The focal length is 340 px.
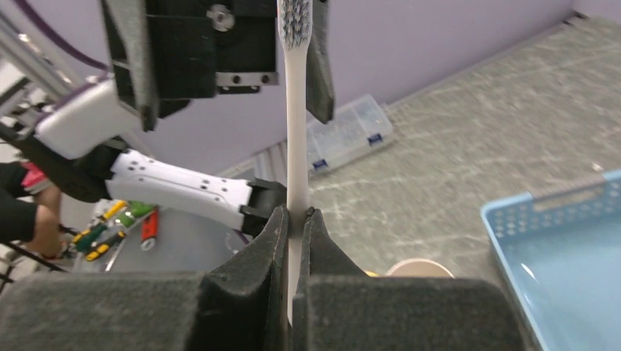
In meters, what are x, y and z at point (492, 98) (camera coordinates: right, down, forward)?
(0.356, -0.151, 0.657)

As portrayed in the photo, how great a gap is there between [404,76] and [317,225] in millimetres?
726

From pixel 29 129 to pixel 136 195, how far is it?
0.482 ft

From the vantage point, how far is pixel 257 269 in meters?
0.081

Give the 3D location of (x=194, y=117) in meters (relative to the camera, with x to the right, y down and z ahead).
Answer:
(-0.250, -0.125, 0.729)

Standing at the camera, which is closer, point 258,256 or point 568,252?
point 258,256

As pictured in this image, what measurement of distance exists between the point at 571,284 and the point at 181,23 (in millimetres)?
499

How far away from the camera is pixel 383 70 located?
2.455 ft

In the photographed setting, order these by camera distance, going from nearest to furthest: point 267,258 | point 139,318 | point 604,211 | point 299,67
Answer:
point 139,318 → point 267,258 → point 299,67 → point 604,211

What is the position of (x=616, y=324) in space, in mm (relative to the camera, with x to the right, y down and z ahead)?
(337, 164, 369)

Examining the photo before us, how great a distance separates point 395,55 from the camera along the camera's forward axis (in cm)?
73.2

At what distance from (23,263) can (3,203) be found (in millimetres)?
1226

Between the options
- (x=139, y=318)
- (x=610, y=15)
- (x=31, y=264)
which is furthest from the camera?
(x=31, y=264)

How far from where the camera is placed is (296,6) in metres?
0.110

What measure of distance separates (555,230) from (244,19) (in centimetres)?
47.4

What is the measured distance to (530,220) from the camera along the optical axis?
440 millimetres

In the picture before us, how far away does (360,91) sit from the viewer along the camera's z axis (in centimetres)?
77.2

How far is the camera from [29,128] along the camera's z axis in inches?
16.27

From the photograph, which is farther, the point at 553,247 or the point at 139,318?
the point at 553,247

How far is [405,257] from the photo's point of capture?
51.5cm

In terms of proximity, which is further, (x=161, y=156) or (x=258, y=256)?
(x=161, y=156)

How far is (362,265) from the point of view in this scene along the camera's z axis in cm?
53.4

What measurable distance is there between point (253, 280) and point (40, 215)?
6.003 feet
